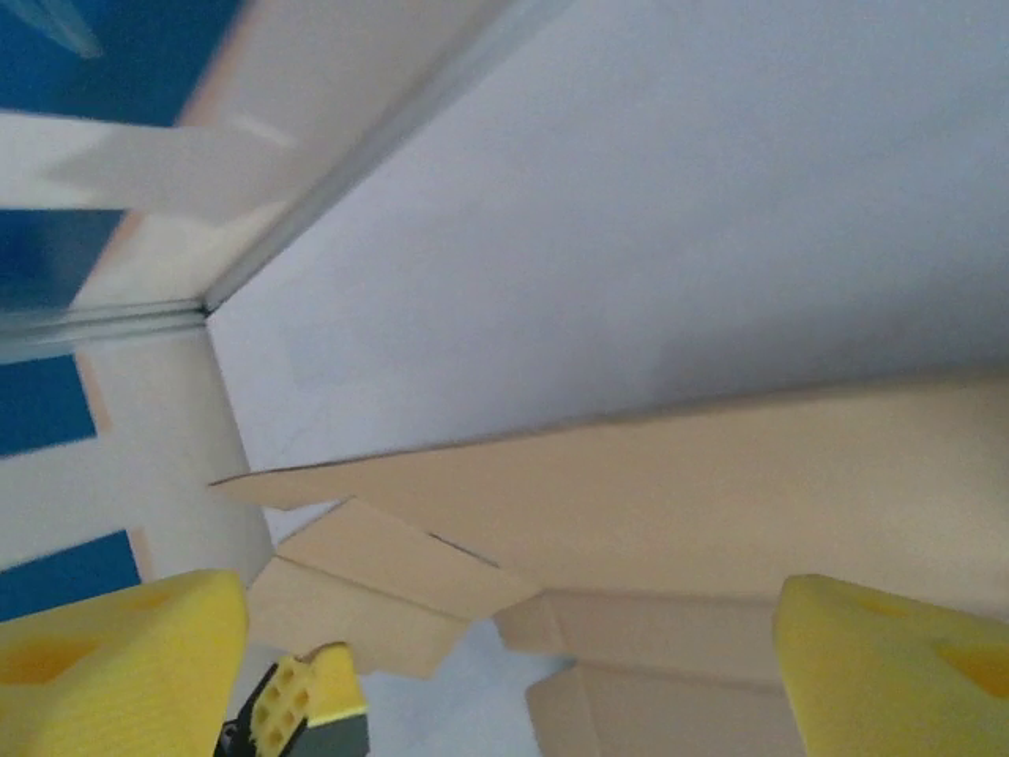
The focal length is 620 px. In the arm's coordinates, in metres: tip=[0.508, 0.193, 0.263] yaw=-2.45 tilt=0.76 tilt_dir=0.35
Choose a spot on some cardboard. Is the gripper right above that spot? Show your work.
Cardboard: at (590, 710)
Going straight down, the gripper lands at: (882, 360)
Offset right in the picture ~ -0.141 m
Offset up in the picture ~ -0.265 m
Picture right, in the arm's axes = (cos(yaw), sin(yaw)) = (cos(-2.45), sin(-2.45)) = (-0.770, -0.638)
Picture up, in the arm's axes = (-sin(yaw), cos(yaw)) = (0.638, -0.770)
Move = offset right * picture right + offset up * picture up = -0.141 * (-0.770, -0.638) + (-0.265) * (0.638, -0.770) = (-0.061, 0.294) m
New position = tip + move = (0.508, 0.193) + (-0.061, 0.294) = (0.447, 0.487) m
Length of the move = sqrt((-0.061)**2 + 0.294**2) = 0.300 m
Lined up (within 0.02 m)? 0.300 >= 0.02, so no
